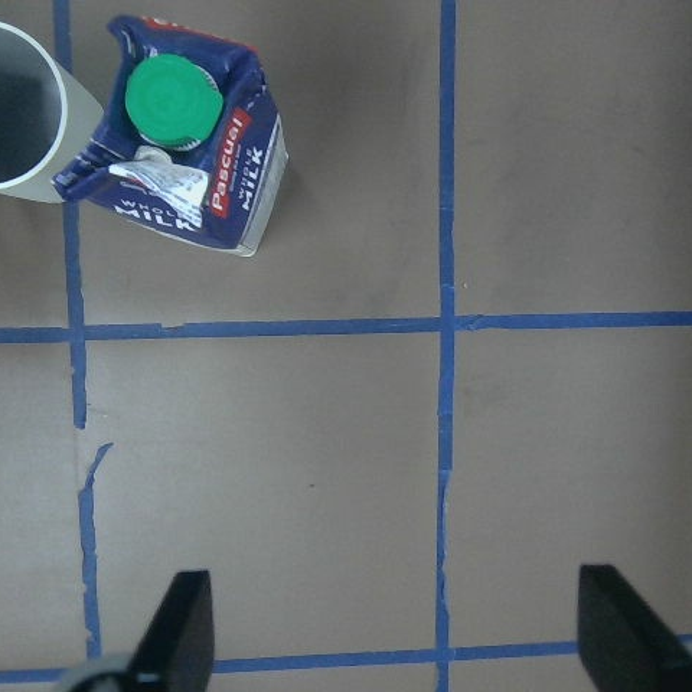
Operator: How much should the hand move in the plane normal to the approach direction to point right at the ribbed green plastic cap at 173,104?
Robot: Left: 2.9 in, up: 5.3 in
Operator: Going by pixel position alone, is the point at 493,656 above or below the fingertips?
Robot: Below
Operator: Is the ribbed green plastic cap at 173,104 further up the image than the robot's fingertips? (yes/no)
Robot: Yes
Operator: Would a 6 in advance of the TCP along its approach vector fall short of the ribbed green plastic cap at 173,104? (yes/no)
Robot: No
